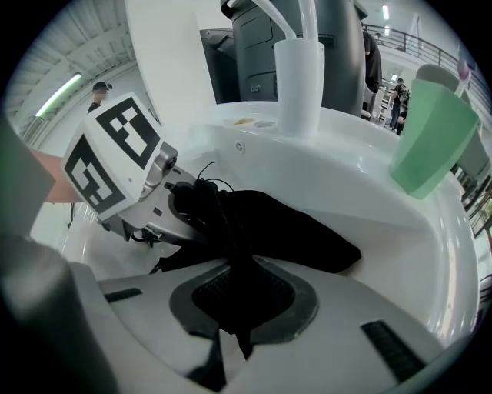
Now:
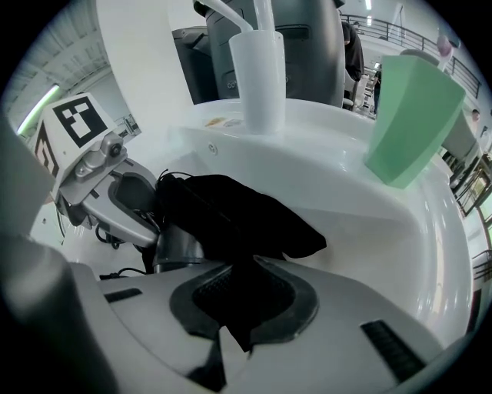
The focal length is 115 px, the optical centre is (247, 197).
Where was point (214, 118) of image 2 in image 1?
[241, 118]
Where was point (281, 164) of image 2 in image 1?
[313, 168]
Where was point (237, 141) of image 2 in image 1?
[269, 142]
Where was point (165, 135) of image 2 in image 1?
[188, 131]
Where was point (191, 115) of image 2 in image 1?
[216, 114]
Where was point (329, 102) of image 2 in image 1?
[352, 113]
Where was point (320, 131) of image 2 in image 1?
[349, 140]
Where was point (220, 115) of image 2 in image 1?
[246, 115]
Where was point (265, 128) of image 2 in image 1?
[299, 132]
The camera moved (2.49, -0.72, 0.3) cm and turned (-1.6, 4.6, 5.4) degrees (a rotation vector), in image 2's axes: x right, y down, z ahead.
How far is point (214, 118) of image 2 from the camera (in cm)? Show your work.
Match in image 1: (241, 118)
Lens distortion: too large to triangulate
Estimated depth ≈ 21.8 cm
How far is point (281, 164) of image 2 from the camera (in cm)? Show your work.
Match in image 1: (313, 168)
Lens distortion: too large to triangulate
Estimated depth ≈ 12.1 cm
